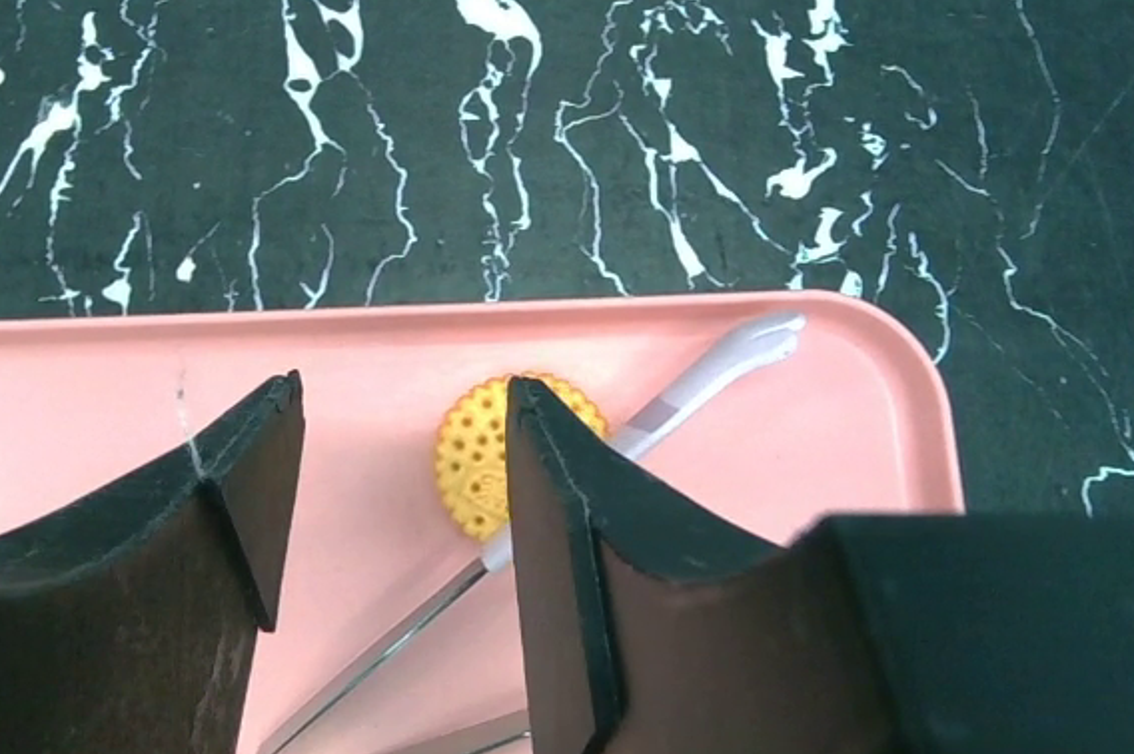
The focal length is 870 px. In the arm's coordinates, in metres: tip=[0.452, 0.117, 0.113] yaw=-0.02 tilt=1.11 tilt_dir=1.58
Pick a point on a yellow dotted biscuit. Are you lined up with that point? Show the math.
Yellow dotted biscuit: at (474, 425)
Spot straight below the gripper: (431, 435)
Gap right in the image ≈ 0.012 m
Gap up in the image ≈ 0.002 m
Image right, in the arm's axes = (cos(yaw), sin(yaw)) = (cos(-0.02), sin(-0.02)) = (1.000, -0.020)
Image up, in the arm's axes = (-sin(yaw), cos(yaw)) = (0.020, 1.000)
Move = gap right × image right + gap up × image up = 0.012 × (1.000, -0.020) + 0.002 × (0.020, 1.000) = (0.012, 0.002) m
Target = tip + move = (0.452, 0.117) + (0.012, 0.002) = (0.464, 0.119) m
Distance to move = √(0.012² + 0.002²) = 0.012 m
Lined up (within 0.02 m)? 0.012 < 0.02, so yes
